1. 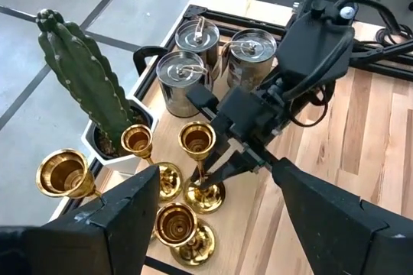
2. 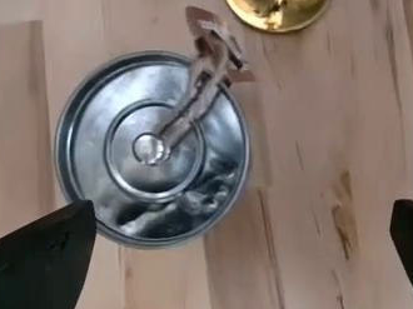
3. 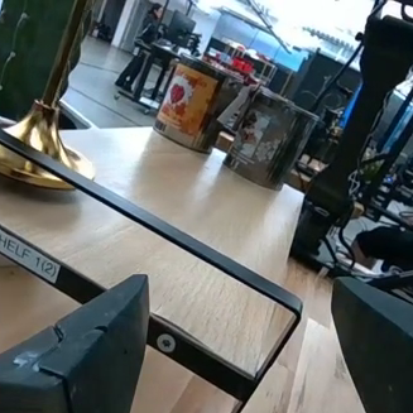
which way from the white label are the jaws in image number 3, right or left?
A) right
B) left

A

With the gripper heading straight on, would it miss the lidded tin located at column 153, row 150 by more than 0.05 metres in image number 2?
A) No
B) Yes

A

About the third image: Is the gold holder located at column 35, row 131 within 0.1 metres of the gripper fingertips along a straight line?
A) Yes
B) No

B

